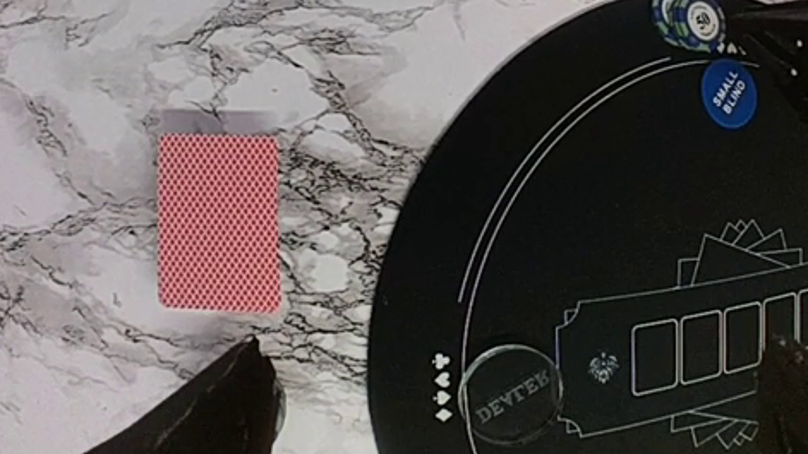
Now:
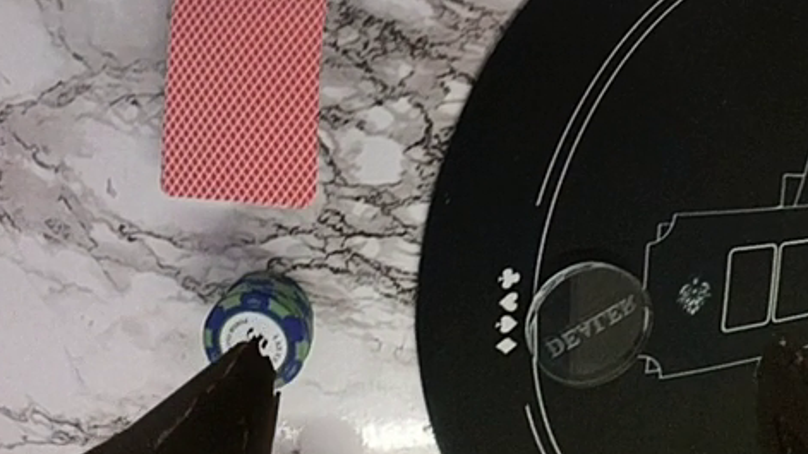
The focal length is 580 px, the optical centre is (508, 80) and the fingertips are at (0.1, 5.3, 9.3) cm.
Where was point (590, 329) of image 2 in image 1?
[512, 399]
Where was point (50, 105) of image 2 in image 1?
[62, 234]
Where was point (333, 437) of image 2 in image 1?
out of view
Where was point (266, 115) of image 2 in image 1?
[238, 240]
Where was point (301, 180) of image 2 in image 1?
[268, 292]
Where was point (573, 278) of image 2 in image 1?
[494, 358]
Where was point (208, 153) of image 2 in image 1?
[195, 272]
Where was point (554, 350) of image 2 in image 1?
[483, 417]
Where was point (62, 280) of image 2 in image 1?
[79, 374]
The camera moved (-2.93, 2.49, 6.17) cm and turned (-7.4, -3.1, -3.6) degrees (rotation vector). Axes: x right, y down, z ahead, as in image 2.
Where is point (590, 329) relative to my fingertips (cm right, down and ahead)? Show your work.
In image 1: (512, 399)
Lens distortion: too large to triangulate
Depth by eye ≈ 24.6 cm
Right of the camera ≈ 3.8 cm
Down from the camera ≈ 11.4 cm
From the fingertips = (right, down, depth) − fingertips = (3.8, 11.4, 24.6) − (0.1, 5.3, 9.3) = (3.7, 6.1, 15.3) cm
Between the fingers? no
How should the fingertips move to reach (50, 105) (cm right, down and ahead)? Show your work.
In image 1: (62, 234)
Lens distortion: too large to triangulate
Depth by eye ≈ 20.2 cm
Right of the camera ≈ -20.4 cm
Down from the camera ≈ 1.1 cm
From the fingertips = (right, down, depth) − fingertips = (-20.4, 1.1, 20.2) − (0.1, 5.3, 9.3) = (-20.5, -4.2, 10.9) cm
Between the fingers? no
